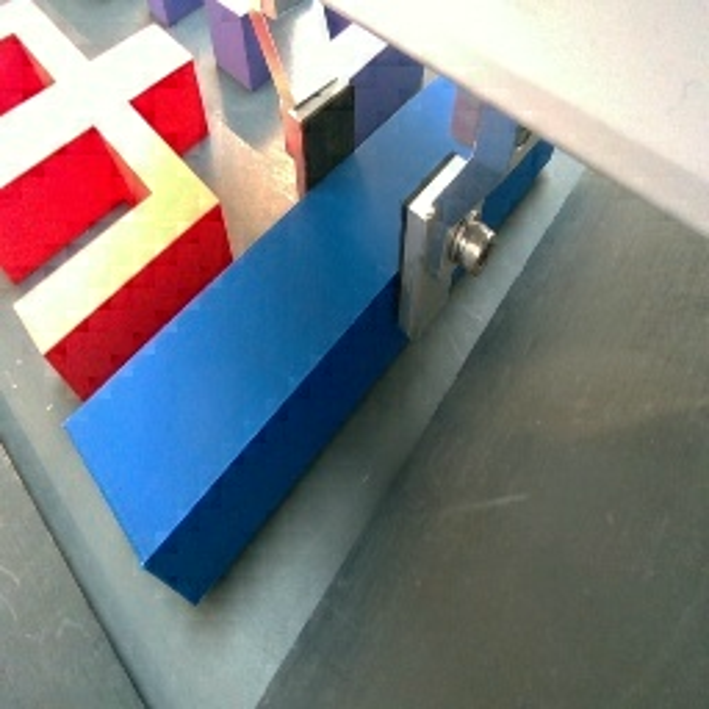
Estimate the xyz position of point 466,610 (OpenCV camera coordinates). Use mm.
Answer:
(25, 40, 90)

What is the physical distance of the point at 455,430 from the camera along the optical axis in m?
0.130

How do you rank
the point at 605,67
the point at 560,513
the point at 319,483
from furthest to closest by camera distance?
1. the point at 319,483
2. the point at 560,513
3. the point at 605,67

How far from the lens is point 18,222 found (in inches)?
6.56

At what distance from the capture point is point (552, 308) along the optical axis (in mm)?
138

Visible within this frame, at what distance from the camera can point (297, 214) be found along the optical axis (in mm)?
134

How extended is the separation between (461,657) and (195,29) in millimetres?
275

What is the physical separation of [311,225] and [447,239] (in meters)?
0.043

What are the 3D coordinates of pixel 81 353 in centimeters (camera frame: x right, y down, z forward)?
(-8.5, 0.0, 13.8)

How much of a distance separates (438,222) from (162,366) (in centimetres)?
7.6

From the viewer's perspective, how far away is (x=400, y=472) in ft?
0.443

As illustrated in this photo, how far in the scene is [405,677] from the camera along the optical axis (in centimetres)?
8.9

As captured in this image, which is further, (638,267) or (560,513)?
(638,267)

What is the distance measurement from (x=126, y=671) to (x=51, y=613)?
24 millimetres

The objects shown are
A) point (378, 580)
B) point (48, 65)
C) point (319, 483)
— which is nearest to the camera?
point (378, 580)

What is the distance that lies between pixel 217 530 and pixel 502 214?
14.6 centimetres

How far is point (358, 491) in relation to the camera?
0.142 meters

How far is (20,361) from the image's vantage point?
0.162 metres

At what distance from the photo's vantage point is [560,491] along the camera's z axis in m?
0.094

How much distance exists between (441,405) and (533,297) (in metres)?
0.044

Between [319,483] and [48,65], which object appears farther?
[48,65]

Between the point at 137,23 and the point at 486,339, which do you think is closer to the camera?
the point at 486,339

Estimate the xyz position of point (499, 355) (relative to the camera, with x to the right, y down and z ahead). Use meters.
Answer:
(0.050, 0.000, 0.141)
